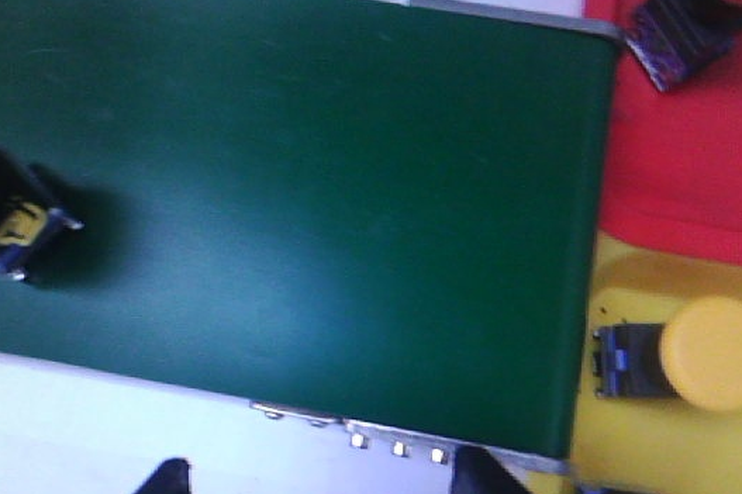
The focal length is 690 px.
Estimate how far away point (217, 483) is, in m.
0.30
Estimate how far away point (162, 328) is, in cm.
24.2
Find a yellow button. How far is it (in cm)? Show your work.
Pixel: (718, 339)
Endpoints: (716, 297), (716, 410)
Size in pixels = 410 - 297 = 113 px
True size ≈ 3.7 cm
Distance from the camera = focal length · true size / size in pixels = 690 · 3.7 / 113 = 22.6 cm
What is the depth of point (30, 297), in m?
0.24
